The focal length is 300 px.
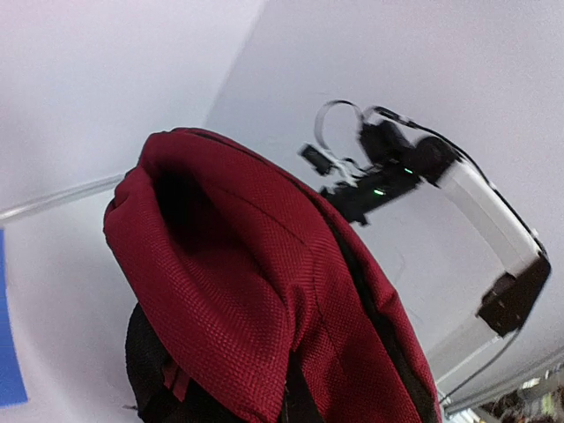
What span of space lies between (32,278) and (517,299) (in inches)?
29.97

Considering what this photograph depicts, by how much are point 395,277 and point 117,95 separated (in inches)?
27.69

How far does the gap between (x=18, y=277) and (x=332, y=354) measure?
55.1 cm

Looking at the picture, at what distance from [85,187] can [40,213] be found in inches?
5.20

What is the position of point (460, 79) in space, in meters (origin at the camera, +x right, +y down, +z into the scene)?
(0.342, -0.232, 0.445)

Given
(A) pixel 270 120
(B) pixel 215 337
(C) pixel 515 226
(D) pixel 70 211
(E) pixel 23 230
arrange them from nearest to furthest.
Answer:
(B) pixel 215 337, (C) pixel 515 226, (E) pixel 23 230, (D) pixel 70 211, (A) pixel 270 120

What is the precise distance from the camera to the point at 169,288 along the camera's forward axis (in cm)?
7.5

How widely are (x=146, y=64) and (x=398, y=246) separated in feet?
2.105

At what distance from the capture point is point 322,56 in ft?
1.925

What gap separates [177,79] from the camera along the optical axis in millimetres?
611

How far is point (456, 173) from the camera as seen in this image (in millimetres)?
365

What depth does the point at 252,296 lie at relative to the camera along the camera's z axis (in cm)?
7.9

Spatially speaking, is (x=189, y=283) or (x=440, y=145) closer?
(x=189, y=283)

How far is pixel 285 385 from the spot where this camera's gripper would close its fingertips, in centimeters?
2.6

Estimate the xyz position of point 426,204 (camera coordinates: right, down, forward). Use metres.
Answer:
(0.300, -0.004, 0.543)

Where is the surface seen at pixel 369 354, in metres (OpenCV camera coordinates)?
(0.031, 0.048, 0.085)

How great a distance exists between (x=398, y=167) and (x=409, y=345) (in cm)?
39.2

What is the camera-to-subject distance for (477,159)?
18.56 inches

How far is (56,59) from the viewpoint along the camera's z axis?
1.170 ft

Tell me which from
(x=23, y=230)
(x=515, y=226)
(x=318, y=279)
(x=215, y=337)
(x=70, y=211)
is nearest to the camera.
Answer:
(x=215, y=337)

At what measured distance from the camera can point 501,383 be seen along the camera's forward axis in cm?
51.9

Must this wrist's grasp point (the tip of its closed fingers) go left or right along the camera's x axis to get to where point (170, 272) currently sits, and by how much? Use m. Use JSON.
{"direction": "left", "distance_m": 0.029}

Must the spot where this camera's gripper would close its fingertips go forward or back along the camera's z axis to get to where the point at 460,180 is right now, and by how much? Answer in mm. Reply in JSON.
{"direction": "forward", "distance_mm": 271}

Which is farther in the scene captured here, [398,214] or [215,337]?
[398,214]

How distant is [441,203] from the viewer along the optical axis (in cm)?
52.4

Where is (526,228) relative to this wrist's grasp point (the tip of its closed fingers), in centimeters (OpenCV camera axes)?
(35.5, -2.0, 22.5)

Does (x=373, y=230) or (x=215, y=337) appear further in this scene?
(x=373, y=230)
